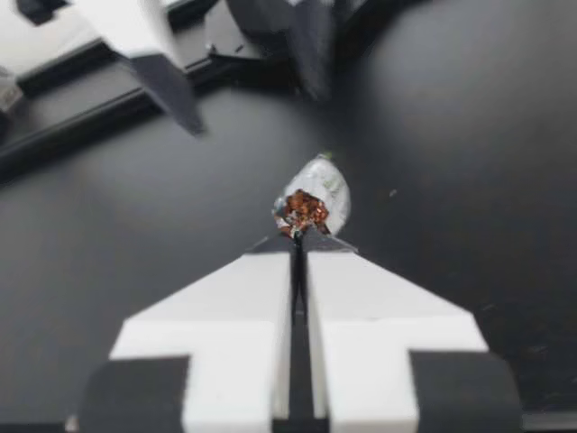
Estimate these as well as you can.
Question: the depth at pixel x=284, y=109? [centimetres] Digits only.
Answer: 51.6

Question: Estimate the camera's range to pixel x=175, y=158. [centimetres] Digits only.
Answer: 53.6

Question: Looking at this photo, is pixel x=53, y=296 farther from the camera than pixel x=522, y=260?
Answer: Yes.

